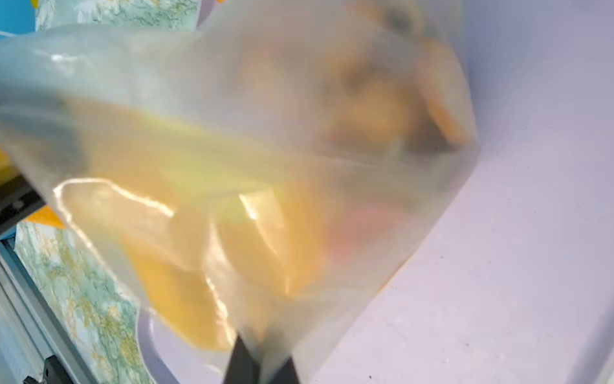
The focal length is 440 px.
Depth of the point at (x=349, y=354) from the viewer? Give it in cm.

27 centimetres

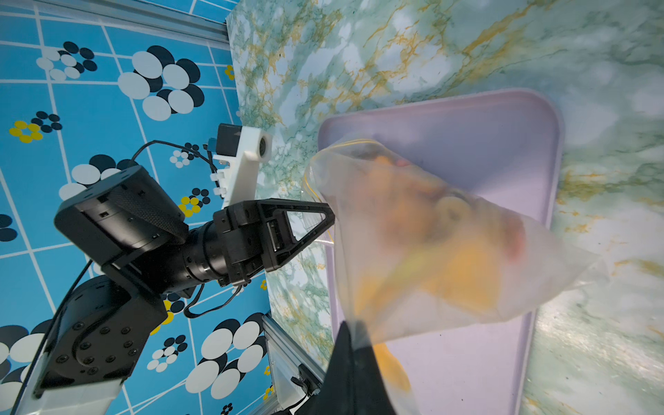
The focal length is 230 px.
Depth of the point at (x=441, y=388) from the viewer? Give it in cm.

27 centimetres

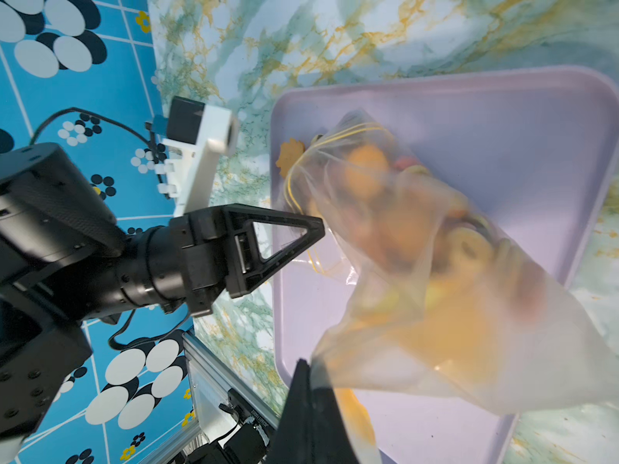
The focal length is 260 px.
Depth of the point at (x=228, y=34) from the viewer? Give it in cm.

31 centimetres

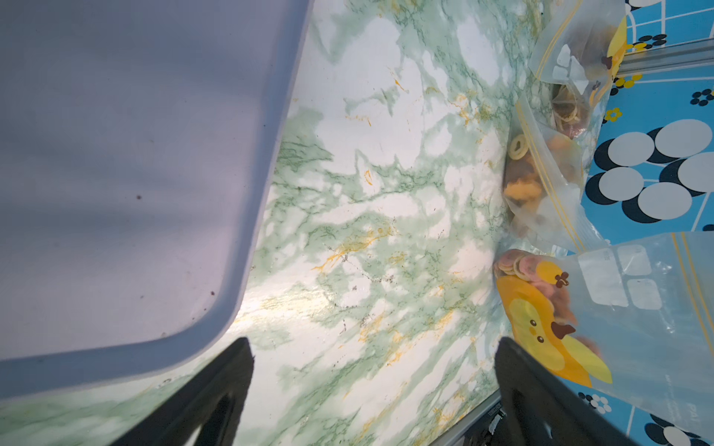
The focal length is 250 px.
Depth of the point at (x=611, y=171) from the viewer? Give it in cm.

64 centimetres

